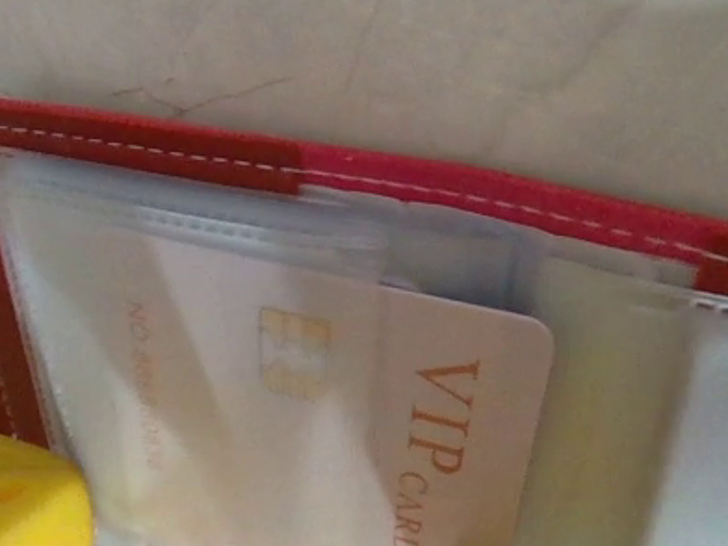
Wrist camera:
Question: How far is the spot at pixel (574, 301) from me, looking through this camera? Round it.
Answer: 7 centimeters

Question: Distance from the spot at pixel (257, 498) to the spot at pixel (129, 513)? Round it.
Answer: 3 centimeters

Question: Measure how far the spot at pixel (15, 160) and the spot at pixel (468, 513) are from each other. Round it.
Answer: 7 centimeters

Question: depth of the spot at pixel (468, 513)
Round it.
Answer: 9 centimeters

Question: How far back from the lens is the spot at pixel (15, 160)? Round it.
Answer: 10 centimeters

